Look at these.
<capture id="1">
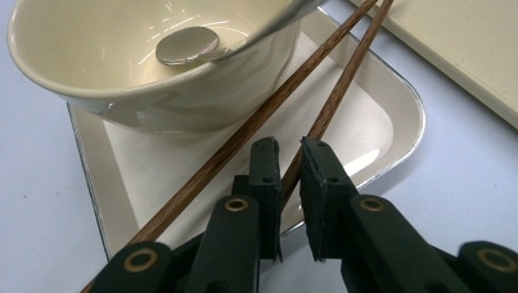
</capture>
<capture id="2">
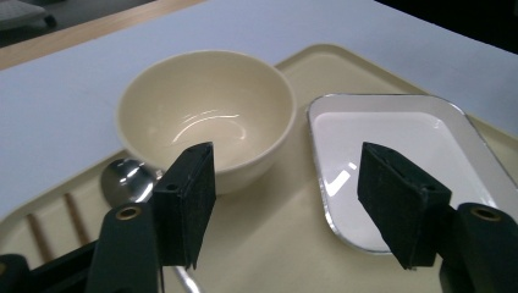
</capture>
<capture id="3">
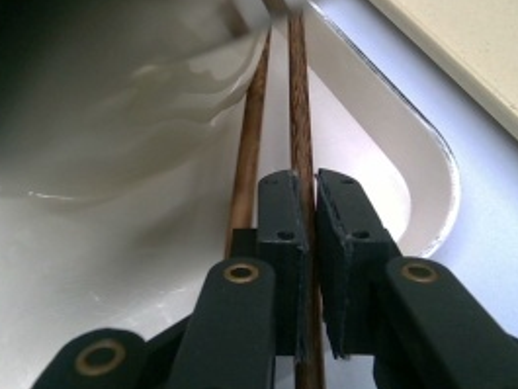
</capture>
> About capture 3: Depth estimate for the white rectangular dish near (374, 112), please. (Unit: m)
0.139
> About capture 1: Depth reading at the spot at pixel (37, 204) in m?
0.148
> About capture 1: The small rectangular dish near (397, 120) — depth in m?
0.135
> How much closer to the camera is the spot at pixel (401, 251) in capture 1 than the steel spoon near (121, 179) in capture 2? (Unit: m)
0.138
